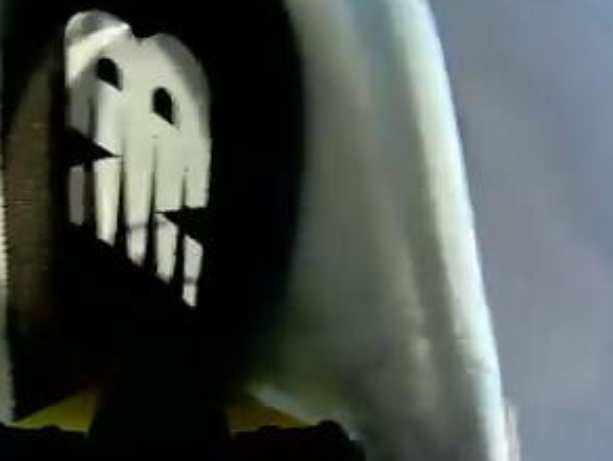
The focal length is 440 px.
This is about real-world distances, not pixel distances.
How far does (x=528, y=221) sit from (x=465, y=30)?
0.071m

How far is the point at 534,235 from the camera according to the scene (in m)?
0.156

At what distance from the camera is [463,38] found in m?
0.142

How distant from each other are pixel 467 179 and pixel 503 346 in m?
0.065

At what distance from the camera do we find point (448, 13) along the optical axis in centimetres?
14.0

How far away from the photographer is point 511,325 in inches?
6.18

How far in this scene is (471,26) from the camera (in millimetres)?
143

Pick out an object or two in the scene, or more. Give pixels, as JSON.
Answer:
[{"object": "dark insole", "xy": [134, 151]}]

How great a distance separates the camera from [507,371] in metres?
0.159

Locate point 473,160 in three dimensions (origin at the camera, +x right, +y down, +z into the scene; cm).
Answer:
(6.0, -2.3, 14.6)

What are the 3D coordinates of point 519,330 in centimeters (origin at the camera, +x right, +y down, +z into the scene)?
(8.7, 3.8, 15.8)

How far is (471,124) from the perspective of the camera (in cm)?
14.5

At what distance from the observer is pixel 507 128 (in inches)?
5.86
